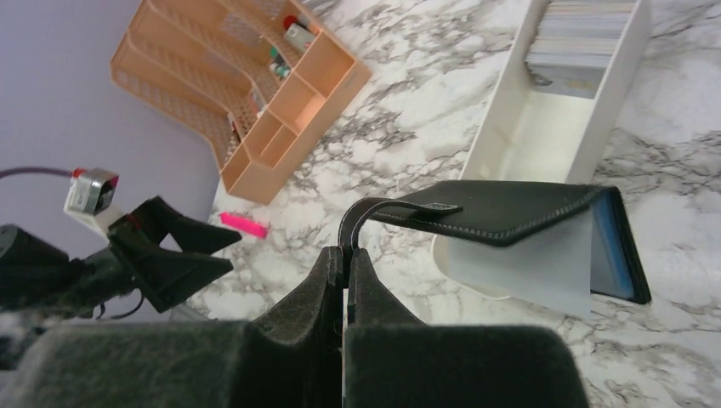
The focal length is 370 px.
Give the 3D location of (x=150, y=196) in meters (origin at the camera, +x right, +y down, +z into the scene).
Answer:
(-0.469, -0.021, 0.809)

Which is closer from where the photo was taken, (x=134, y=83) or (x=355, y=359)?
(x=355, y=359)

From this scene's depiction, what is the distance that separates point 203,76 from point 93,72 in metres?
0.204

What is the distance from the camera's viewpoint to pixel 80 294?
382 mm

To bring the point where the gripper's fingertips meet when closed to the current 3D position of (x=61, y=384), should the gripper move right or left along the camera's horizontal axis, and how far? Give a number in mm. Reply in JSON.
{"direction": "left", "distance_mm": 20}

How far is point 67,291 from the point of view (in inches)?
14.96

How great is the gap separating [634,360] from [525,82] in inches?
11.69

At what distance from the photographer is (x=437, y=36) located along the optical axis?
55.6cm

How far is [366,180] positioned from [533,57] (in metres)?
0.283

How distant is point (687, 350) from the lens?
30.0 cm

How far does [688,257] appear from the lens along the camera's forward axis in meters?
0.313

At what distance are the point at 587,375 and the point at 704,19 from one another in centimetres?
35.4

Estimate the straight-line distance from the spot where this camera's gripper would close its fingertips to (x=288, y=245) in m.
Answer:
0.527

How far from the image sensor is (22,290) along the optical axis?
0.359 meters

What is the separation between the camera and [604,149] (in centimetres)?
37.4

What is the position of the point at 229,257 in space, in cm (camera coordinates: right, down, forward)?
(-28.0, 10.7, 77.3)

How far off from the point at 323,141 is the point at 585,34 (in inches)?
16.77

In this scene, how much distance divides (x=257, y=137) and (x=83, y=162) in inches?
14.32

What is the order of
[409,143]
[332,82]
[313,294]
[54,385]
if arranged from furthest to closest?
[332,82], [409,143], [313,294], [54,385]

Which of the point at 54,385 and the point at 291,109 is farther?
the point at 291,109

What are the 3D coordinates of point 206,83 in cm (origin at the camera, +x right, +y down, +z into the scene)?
(-32.2, -25.2, 75.5)

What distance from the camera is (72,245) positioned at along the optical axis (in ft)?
2.342

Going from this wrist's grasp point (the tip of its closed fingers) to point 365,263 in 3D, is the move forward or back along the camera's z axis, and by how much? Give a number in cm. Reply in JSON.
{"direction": "back", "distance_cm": 3.0}

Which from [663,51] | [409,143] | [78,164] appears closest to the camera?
[663,51]

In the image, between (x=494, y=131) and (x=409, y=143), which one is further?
(x=409, y=143)

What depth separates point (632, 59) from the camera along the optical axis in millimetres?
351

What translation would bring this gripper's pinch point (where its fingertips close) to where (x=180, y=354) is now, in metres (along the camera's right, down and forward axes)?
(-0.011, -0.006, -0.117)
